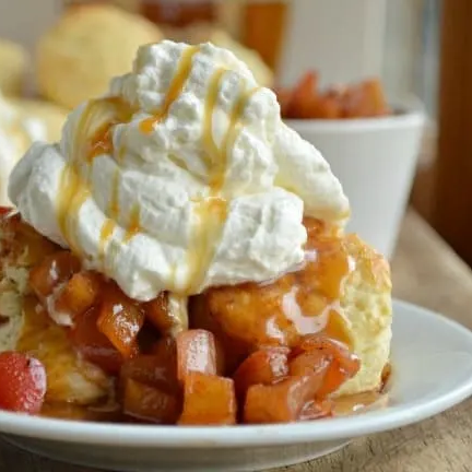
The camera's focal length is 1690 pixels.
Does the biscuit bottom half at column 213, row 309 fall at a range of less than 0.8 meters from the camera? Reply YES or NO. YES.
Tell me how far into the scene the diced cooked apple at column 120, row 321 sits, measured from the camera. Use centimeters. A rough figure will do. Approx. 34 centimeters.
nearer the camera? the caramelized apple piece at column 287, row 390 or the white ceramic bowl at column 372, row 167 The caramelized apple piece.
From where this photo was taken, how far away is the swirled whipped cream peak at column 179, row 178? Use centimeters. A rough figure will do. Approx. 35 centimeters.
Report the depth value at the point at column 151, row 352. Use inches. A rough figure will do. Approx. 14 inches.
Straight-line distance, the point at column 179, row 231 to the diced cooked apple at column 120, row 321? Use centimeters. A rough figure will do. Approx. 2 centimeters.
